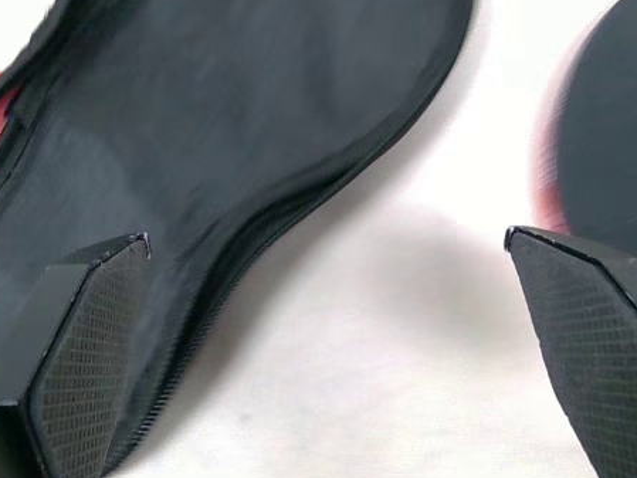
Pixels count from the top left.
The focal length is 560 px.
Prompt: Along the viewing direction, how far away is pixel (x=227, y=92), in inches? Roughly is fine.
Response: Roughly 8 inches.

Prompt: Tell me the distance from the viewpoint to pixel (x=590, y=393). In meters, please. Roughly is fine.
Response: Close to 0.08 meters.

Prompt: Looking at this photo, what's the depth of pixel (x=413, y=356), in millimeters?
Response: I'd say 168 millimeters.

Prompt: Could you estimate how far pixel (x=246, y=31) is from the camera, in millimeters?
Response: It's 214 millimeters away.

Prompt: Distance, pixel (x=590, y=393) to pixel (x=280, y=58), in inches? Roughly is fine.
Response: Looks like 6 inches.

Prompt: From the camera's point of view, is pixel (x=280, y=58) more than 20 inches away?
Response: no

